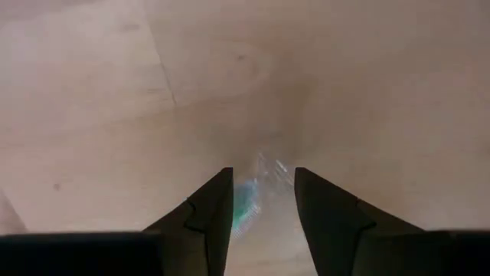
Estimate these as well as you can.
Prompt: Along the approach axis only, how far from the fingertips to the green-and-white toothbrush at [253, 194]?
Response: That'd be 1.1 centimetres.

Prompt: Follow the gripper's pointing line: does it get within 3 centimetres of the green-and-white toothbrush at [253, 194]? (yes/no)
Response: Yes

